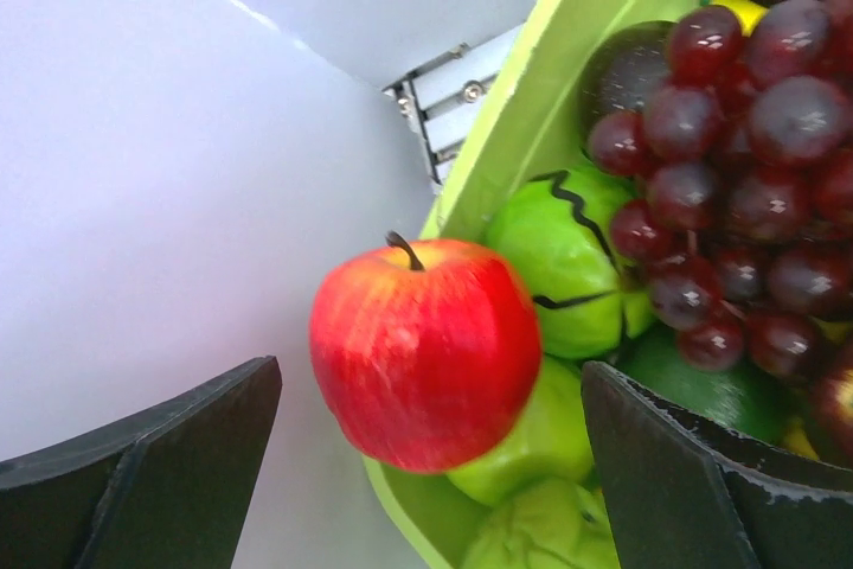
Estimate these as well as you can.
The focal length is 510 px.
[request] do i go right to grab the lime-green tray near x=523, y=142?
[reply] Yes.
[request] How far ahead of your fingertips is the lime-green tray, counting only the way the gripper faces, in inches?
[reply] 4.4in.
[request] Am I, at my fingertips, closer than 1in to the red apple near x=424, y=343?
[reply] Yes.
